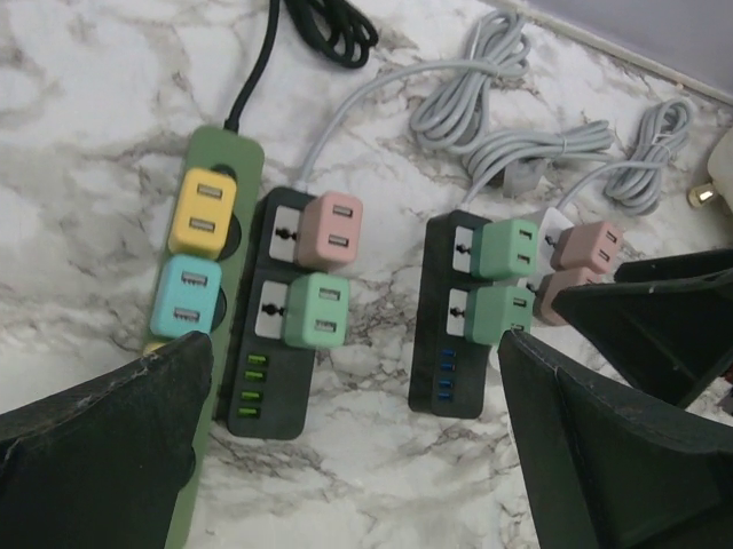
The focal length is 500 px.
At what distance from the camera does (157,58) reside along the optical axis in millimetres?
328

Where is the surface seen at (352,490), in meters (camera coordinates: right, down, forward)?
(-0.010, 0.154, 0.351)

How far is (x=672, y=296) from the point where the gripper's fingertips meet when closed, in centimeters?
15.7

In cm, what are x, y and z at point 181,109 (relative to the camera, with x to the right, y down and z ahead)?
(-12.2, -10.9, 33.1)

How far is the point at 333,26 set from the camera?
1.230ft

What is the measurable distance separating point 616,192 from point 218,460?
44.3 centimetres

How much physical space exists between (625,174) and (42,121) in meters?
0.509

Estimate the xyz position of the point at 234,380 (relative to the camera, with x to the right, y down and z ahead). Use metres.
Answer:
(-0.079, 0.064, 0.299)

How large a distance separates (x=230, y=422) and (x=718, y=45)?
0.661 metres

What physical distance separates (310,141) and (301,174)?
34mm

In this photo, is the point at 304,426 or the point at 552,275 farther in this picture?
the point at 552,275

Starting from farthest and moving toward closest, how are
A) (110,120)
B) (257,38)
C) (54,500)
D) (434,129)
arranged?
(434,129) > (257,38) > (110,120) > (54,500)

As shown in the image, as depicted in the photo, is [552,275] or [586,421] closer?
[586,421]

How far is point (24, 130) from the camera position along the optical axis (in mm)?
290

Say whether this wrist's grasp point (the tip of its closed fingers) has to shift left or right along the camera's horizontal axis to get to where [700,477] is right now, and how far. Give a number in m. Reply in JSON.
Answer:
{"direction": "right", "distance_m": 0.044}

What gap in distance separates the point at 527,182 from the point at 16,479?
408 mm

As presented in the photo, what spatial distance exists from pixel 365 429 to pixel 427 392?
5.3 centimetres

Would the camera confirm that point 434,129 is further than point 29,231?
Yes

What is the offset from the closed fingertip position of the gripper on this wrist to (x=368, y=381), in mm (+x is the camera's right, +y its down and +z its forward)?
(4, 59, 218)

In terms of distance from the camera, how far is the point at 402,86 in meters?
0.414

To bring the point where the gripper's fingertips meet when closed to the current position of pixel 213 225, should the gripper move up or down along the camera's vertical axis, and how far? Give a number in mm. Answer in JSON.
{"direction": "up", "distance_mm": 45}

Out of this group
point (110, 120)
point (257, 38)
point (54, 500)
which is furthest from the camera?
point (257, 38)

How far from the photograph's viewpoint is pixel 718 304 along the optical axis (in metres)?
0.205

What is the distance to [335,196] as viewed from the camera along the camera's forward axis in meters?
0.288

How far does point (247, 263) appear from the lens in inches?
12.53

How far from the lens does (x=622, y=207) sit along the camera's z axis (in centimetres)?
52.6

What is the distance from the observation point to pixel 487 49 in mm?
438
